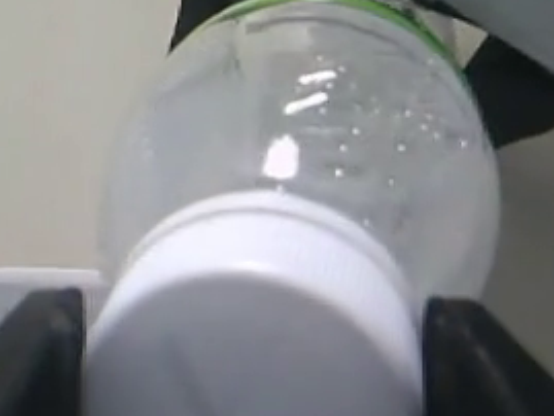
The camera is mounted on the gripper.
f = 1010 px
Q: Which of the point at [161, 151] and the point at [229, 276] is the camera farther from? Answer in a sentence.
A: Between the point at [161, 151] and the point at [229, 276], the greater distance from the camera belongs to the point at [161, 151].
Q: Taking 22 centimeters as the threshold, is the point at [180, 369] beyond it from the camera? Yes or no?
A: No.
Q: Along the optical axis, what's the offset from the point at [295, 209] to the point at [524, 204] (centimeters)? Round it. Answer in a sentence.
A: The additional distance from the camera to the point at [524, 204], beyond the point at [295, 209], is 20 centimeters.
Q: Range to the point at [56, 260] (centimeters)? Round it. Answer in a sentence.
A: In this image, the depth of the point at [56, 260] is roughly 37 centimeters.
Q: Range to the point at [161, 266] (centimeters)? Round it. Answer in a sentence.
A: The distance from the camera to the point at [161, 266] is 11 centimeters.
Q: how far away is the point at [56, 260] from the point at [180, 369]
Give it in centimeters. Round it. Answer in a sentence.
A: The point at [180, 369] and the point at [56, 260] sit about 27 centimeters from each other.
